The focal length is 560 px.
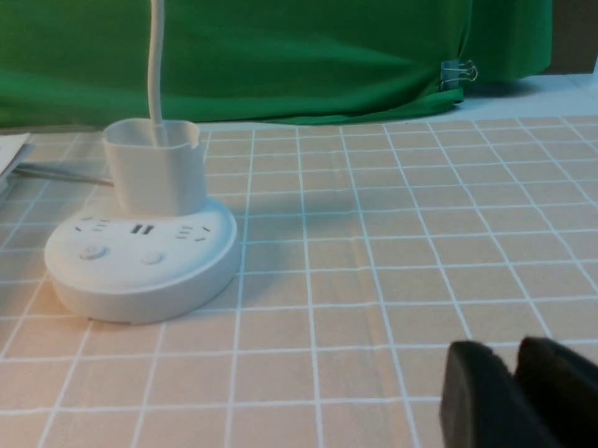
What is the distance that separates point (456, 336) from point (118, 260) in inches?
8.75

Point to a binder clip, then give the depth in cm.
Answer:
(458,72), 62.7 cm

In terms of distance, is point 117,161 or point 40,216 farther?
point 40,216

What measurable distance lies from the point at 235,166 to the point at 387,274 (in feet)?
0.69

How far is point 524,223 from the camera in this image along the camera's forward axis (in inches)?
17.96

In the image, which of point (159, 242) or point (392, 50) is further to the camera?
point (392, 50)

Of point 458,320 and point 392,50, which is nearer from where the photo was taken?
point 458,320

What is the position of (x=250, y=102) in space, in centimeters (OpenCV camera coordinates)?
(-5.5, -13.6, 63.3)

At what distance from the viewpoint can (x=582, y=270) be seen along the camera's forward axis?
40.5 centimetres

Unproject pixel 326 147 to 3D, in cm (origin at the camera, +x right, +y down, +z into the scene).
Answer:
(2.8, -7.8, 57.8)

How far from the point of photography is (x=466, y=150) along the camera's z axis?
0.57 metres

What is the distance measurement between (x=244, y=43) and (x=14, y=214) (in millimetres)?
289

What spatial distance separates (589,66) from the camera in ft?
2.42

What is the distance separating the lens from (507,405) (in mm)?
93

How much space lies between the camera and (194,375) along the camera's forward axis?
32.7 centimetres

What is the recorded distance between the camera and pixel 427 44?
2.023 ft

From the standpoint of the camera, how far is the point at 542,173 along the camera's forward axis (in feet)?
1.72

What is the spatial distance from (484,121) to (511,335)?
0.33 m
